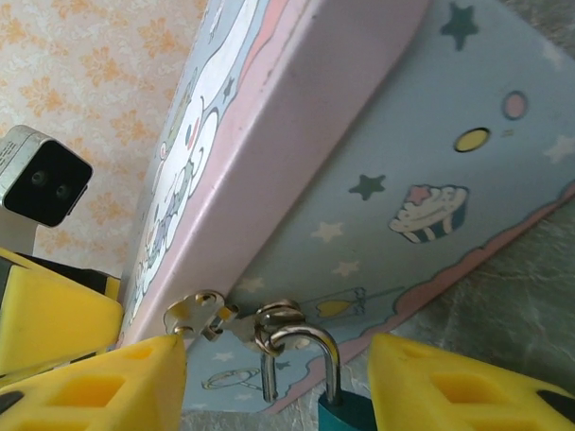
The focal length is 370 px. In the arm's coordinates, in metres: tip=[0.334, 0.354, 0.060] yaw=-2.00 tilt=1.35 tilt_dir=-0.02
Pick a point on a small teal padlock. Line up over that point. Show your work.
Small teal padlock: pixel (346, 418)
Spot straight below the gripper: (281, 352)
Gap right in the picture ≈ -0.001 m
Gap up in the picture ≈ -0.014 m
Picture right, in the arm's axes = (cos(yaw), sin(yaw)) = (cos(-2.00), sin(-2.00)) = (-0.416, -0.909)
Picture up, in the arm's axes = (-sin(yaw), cos(yaw)) = (0.909, -0.416)
Move = gap right · picture right + gap up · picture up = -0.001 · (-0.416, -0.909) + (-0.014) · (0.909, -0.416) = (-0.012, 0.007) m
Target = tip + move = (0.334, 0.354) + (-0.012, 0.007) = (0.322, 0.361) m
Length of the move = √((-0.012)² + 0.007²) = 0.014 m
Lined up already (within 0.02 m)? 0.014 < 0.02, so yes
